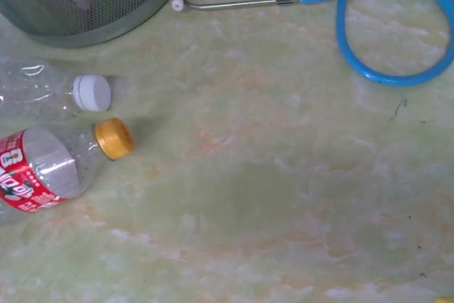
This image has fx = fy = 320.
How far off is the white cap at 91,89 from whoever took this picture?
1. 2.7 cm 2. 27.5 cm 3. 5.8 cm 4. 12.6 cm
2.
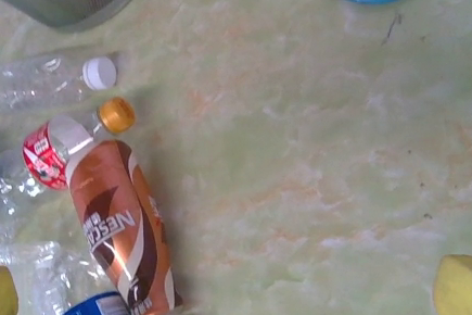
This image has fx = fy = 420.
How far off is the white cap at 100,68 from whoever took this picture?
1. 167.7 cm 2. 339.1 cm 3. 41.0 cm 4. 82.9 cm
3.
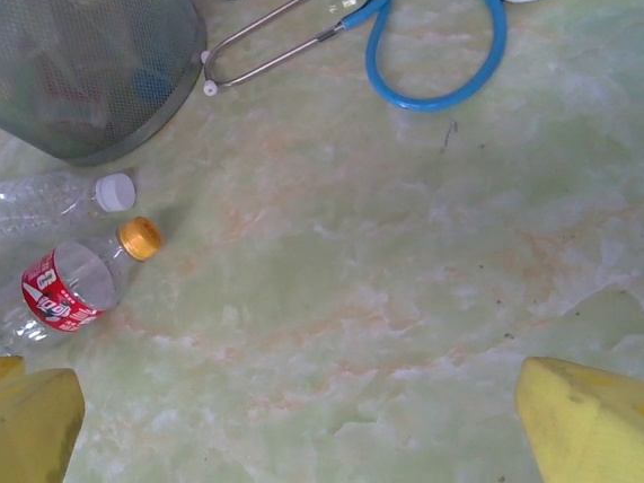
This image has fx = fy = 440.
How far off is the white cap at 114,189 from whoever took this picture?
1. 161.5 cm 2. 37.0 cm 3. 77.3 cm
2.
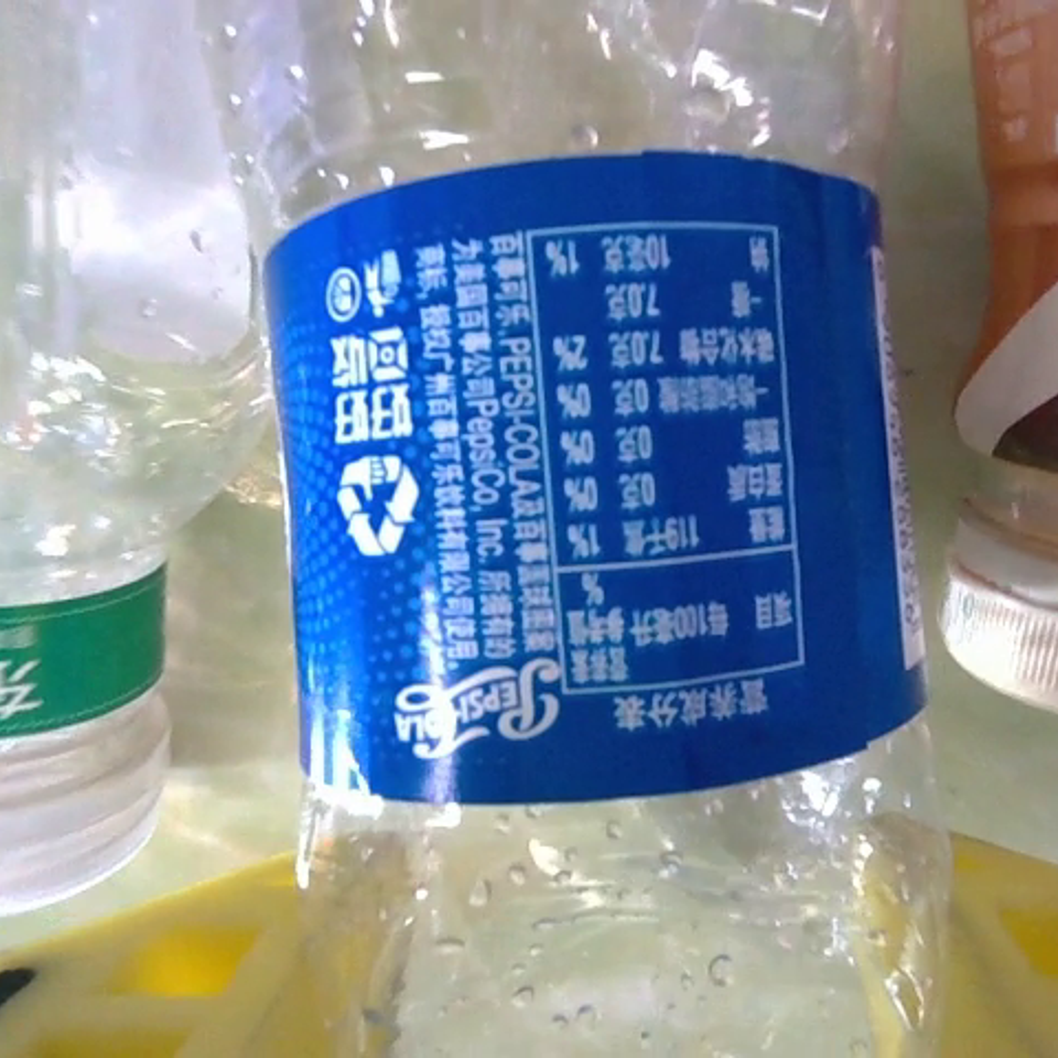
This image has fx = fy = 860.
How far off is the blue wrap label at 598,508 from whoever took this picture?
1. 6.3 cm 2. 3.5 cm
1.
